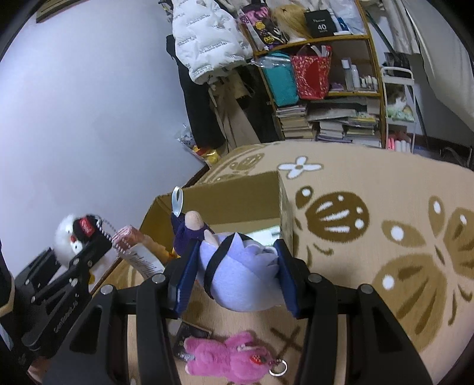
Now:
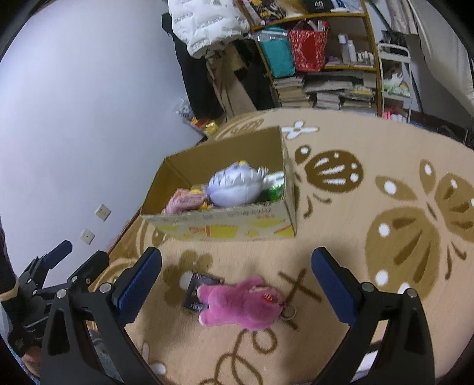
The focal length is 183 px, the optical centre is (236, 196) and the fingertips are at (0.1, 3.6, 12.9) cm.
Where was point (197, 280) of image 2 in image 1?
[185, 330]
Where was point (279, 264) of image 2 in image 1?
[272, 320]
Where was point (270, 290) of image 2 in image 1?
[260, 349]
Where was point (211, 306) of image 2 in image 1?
[198, 360]
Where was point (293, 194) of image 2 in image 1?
[291, 244]
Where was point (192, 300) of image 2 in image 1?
[179, 349]
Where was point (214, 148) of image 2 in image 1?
[207, 191]
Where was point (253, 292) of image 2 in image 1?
[241, 351]
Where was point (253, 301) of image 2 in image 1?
[240, 360]
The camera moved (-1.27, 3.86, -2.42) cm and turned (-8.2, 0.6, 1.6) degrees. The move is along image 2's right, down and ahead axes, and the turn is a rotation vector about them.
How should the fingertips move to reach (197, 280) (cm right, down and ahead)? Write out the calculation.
Same point in image 1: (185, 330)
Lens distortion: too large to triangulate
Depth by eye ≈ 26.1 cm
Right of the camera ≈ -6.1 cm
Down from the camera ≈ 13.1 cm
From the fingertips = (right, down, depth) − fingertips = (-6.1, 13.1, 26.1) − (0.1, 3.6, 12.9) = (-6.2, 9.5, 13.2) cm
Is that point where the fingertips would close? no
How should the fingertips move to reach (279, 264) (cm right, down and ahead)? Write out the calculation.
Same point in image 1: (272, 320)
Lens distortion: too large to triangulate
Depth by eye ≈ 25.8 cm
Right of the camera ≈ 6.6 cm
Down from the camera ≈ 10.2 cm
From the fingertips = (right, down, depth) − fingertips = (6.6, 10.2, 25.8) − (0.1, 3.6, 12.9) = (6.5, 6.6, 12.9) cm
Is that point where the fingertips would close? no
